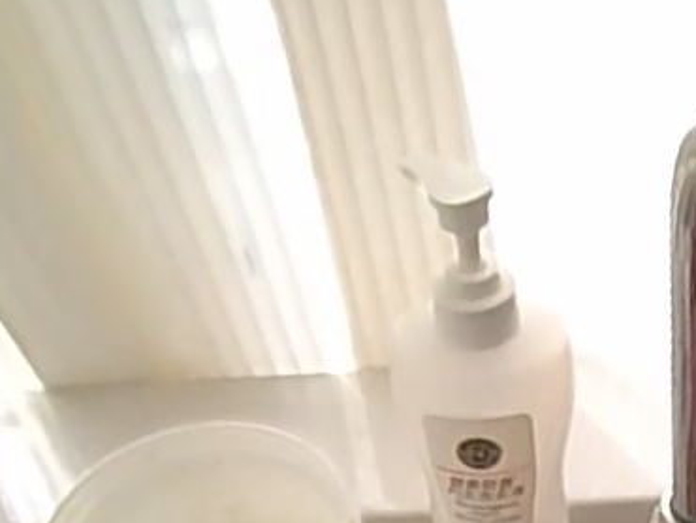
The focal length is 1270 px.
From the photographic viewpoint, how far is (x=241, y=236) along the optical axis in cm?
59.7

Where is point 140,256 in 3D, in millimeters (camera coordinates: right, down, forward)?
(-97, -1, 619)

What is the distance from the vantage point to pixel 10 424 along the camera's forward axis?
69.5cm

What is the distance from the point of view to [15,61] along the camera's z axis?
1.755 feet

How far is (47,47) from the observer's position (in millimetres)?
527

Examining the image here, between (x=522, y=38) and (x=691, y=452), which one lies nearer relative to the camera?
(x=691, y=452)

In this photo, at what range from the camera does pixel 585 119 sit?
55.5 cm

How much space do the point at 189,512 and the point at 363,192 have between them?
16.1 cm

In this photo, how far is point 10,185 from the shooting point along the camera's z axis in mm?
576

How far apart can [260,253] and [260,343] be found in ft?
0.202

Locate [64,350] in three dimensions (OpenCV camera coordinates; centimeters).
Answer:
(-14.3, 4.7, 67.1)

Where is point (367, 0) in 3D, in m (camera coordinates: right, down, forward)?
(0.009, -0.100, 0.502)

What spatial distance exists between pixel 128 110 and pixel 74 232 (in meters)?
0.084

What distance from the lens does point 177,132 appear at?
556mm

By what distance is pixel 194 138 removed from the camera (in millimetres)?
559

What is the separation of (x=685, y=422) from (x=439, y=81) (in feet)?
0.569

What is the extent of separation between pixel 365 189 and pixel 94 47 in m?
0.125

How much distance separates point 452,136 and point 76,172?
6.51 inches

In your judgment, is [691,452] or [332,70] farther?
[332,70]

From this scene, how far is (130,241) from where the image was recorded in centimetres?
61.1
